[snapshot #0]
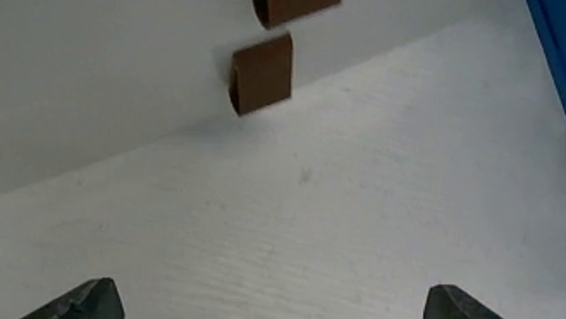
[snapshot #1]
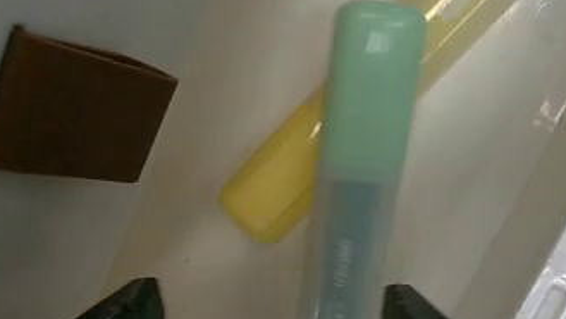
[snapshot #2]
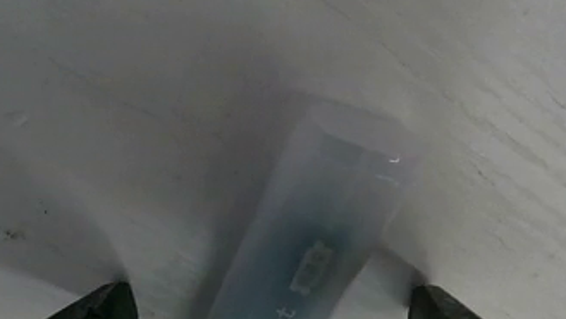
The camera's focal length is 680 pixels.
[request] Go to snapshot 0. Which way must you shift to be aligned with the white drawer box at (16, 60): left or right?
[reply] To bring the tool in line with the white drawer box at (16, 60), nudge it left.
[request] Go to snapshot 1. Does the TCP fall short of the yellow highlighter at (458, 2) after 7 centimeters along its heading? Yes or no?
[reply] Yes.
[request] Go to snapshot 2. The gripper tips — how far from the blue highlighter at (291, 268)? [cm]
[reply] The separation between the fingertips and the blue highlighter at (291, 268) measures 2.5 centimeters.
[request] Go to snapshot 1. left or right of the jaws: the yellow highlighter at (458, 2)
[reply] To line up with the yellow highlighter at (458, 2), the gripper must shift right.
